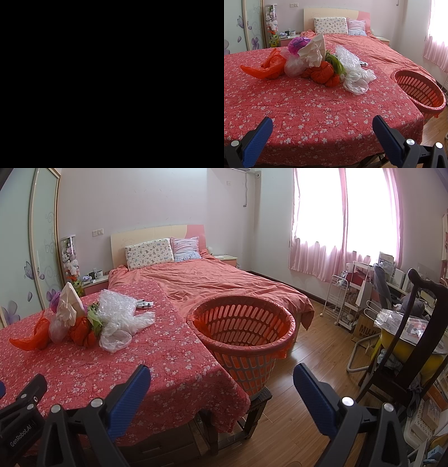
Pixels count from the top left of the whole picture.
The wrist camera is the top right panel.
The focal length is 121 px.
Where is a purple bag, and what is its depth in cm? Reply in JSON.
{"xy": [297, 42], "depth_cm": 32.6}
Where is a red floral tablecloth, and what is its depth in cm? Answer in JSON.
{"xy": [284, 112], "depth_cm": 23.8}
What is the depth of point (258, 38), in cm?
200.6
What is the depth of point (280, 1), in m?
1.99
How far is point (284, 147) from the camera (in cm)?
18.3
